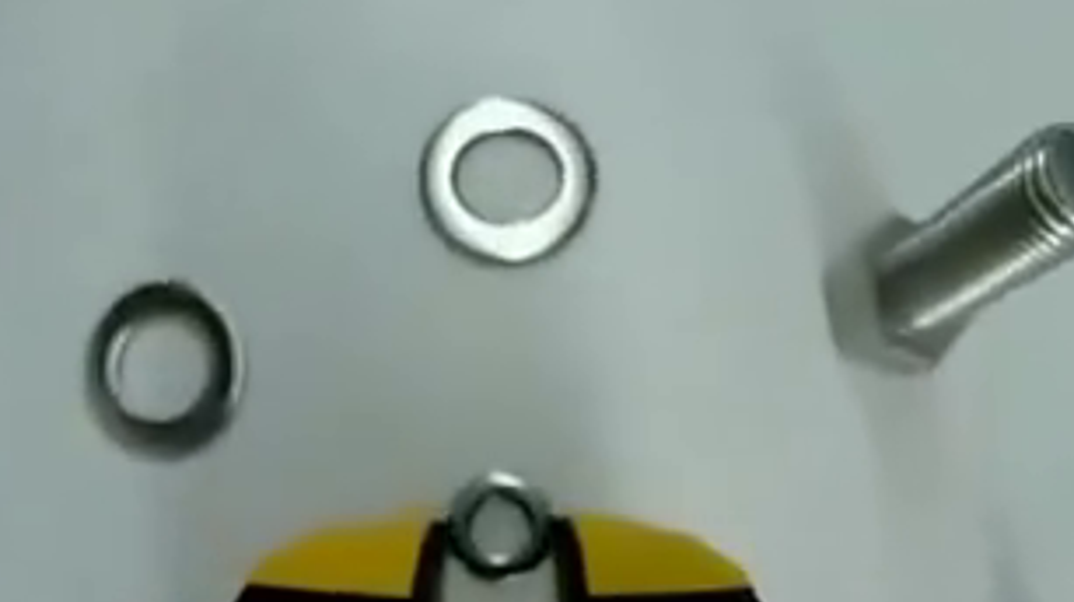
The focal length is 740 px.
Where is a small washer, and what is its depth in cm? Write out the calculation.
Location: (498, 117)
Edges: (448, 121), (567, 240)
Apparent span = √((567 − 448)² + (240 − 121)²) = 168 px
Real span ≈ 3.6 cm
Depth = focal length × real span ÷ apparent span = 740 × 3.6 ÷ 168 = 15.9 cm
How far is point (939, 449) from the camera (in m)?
0.127
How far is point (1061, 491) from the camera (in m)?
0.119
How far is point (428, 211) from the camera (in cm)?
15.1
